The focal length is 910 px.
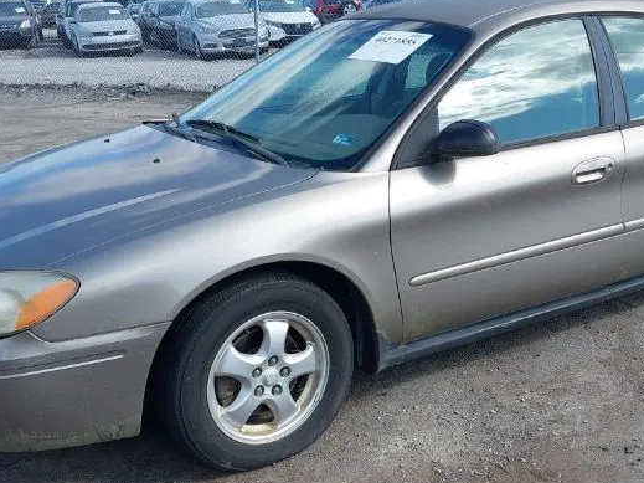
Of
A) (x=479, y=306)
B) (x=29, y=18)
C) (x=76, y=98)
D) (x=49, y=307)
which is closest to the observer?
(x=49, y=307)

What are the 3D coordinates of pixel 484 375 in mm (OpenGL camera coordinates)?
(718, -592, -3981)

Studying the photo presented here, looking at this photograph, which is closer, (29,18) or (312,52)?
(312,52)

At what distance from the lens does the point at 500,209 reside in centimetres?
360

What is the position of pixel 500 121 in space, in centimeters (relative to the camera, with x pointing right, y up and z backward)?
(73, 49, -368)

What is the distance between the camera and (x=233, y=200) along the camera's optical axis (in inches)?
126

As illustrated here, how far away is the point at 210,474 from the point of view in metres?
3.28

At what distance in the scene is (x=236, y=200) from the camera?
3210mm

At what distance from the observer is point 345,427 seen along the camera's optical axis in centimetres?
359

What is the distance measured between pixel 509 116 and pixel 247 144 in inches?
42.4

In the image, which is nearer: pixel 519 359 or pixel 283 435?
pixel 283 435

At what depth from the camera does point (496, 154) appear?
3.60 m

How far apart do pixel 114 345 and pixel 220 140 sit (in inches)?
48.3

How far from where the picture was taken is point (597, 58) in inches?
156

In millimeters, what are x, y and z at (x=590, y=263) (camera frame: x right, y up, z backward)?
(1166, -97, -3916)

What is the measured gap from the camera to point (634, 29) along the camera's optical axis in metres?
4.15

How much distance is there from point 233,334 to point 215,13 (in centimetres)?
1882

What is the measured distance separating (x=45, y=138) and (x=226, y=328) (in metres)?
8.18

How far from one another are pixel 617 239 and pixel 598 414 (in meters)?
0.81

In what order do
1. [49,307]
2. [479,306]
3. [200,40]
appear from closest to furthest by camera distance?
[49,307] < [479,306] < [200,40]

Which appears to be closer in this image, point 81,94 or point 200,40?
point 81,94

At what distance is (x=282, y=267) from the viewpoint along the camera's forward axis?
3226mm

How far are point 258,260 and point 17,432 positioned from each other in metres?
0.95
